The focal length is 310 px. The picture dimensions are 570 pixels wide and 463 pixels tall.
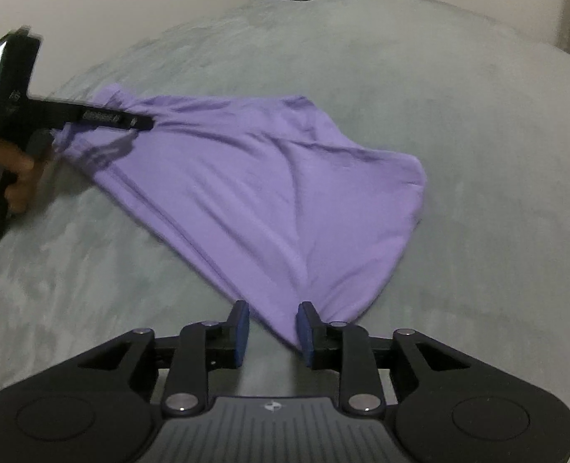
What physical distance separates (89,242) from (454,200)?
28.3 cm

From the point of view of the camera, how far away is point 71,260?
197 millimetres

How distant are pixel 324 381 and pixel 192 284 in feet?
0.32

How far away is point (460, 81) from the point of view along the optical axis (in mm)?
350

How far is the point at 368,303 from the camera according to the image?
6.42 inches

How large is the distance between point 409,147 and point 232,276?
0.19 m

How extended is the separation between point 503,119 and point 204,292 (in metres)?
0.37

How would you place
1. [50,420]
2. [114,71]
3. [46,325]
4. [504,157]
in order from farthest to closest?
[114,71]
[504,157]
[46,325]
[50,420]

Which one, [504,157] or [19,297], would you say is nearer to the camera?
[19,297]

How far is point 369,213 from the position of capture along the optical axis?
20.0cm

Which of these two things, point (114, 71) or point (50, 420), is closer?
point (50, 420)

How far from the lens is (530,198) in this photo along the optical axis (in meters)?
0.21

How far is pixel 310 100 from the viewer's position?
31.2 cm

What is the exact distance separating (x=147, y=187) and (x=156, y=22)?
1.46 metres

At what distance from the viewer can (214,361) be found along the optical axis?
0.286 feet

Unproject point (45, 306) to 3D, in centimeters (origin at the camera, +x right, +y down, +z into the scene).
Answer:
(-17.5, 5.5, 17.3)

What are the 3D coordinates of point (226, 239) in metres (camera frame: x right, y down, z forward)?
(-0.037, 0.005, 0.197)

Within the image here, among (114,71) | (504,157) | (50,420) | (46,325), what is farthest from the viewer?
(114,71)

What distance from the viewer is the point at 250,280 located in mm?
178

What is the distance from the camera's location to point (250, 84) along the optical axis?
35.1 centimetres

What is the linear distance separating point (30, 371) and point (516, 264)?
1.126ft

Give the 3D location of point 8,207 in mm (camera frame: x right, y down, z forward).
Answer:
(-282, -27, 222)
